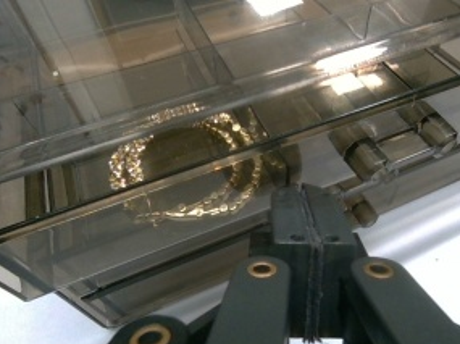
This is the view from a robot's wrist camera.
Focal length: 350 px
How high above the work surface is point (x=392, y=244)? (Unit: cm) Its height is 0.0 centimetres.
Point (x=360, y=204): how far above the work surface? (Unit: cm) Its height is 2.4 centimetres.
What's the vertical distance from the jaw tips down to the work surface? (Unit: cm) The drop is 6.9 centimetres.
